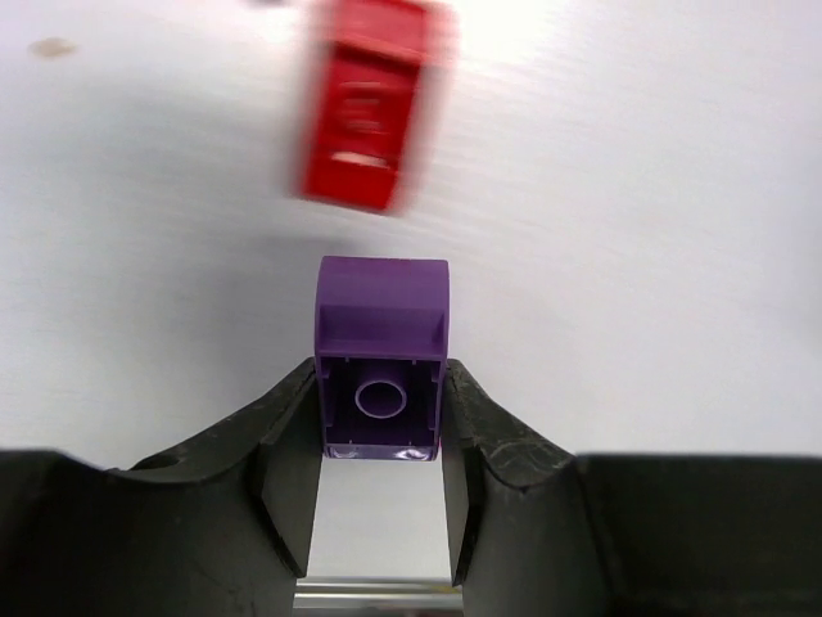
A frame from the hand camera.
For my lab report, what is the width of the purple brick? Answer in mm. approximately 31 millimeters
Could you estimate how far the purple brick is from the camera? Answer in mm. approximately 120 millimeters
